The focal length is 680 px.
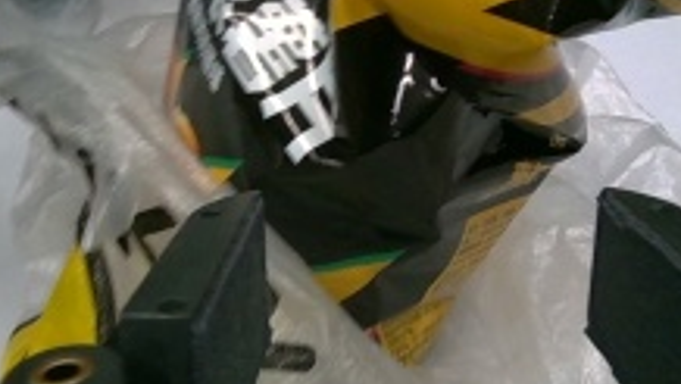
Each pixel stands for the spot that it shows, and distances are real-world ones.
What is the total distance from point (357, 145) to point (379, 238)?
0.03 metres

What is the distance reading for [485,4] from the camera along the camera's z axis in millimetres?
118

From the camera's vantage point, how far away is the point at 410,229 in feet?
0.50

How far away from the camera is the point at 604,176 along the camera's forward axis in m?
0.27

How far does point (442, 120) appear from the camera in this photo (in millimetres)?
134

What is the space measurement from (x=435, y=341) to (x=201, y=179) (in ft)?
0.33

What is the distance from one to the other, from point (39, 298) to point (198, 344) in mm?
210

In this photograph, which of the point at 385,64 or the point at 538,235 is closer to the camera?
the point at 385,64

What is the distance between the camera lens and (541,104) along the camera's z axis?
13.8 centimetres

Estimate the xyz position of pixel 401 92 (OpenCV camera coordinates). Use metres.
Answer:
(0.012, -0.020, 0.134)

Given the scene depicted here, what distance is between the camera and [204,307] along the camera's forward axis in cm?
7.2

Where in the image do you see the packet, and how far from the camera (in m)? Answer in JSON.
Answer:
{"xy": [417, 85], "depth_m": 0.132}

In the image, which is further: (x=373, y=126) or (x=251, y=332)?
(x=373, y=126)

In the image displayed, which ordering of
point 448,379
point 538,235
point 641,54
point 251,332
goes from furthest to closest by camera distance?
point 641,54, point 538,235, point 448,379, point 251,332

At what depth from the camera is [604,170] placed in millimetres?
266

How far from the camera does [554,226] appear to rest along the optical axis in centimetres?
24.8

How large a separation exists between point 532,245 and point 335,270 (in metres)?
0.11

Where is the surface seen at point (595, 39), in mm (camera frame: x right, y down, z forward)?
(130, -78, 340)
